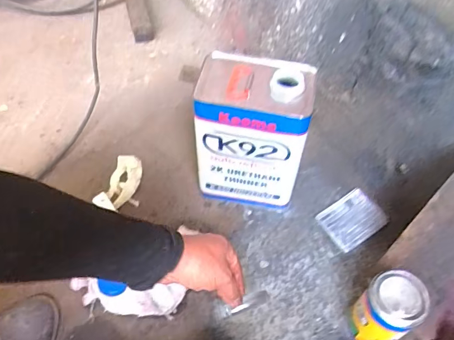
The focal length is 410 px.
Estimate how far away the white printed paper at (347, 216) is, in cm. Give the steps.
Endpoints: (328, 236), (375, 202)
Physical span ≈ 10.3 cm
Span in pixels = √((375 - 328)² + (236 - 202)²) = 58 px
Depth = focal length × physical span / span in pixels = 410 × 10.3 / 58 = 72.8 cm
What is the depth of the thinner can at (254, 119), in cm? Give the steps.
Endpoints: (256, 57), (256, 204)
Physical span ≈ 24.3 cm
Span in pixels = 204 - 57 = 147 px
Depth = focal length × physical span / span in pixels = 410 × 24.3 / 147 = 67.8 cm
